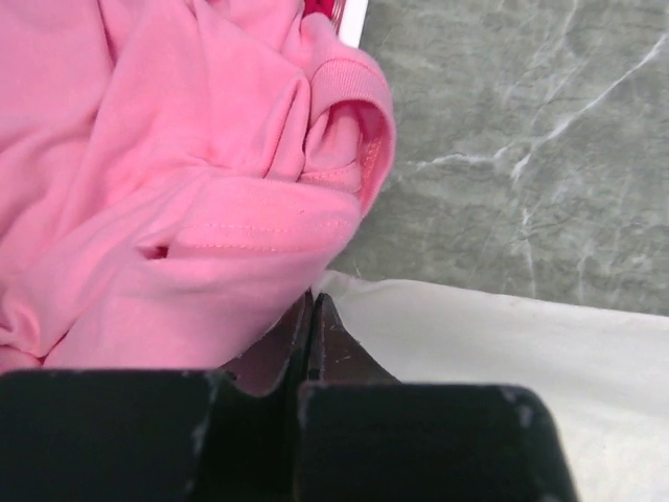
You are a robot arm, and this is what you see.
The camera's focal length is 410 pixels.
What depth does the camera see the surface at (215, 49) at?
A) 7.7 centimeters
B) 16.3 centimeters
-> B)
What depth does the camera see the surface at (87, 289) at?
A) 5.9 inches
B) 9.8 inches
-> A)
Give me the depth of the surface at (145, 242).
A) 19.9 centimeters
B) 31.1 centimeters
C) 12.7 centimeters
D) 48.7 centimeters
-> C)
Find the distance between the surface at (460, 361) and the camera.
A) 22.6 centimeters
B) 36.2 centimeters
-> A)
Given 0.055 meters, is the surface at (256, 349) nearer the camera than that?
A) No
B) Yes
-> A)
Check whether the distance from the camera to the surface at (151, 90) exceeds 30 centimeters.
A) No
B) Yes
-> A)
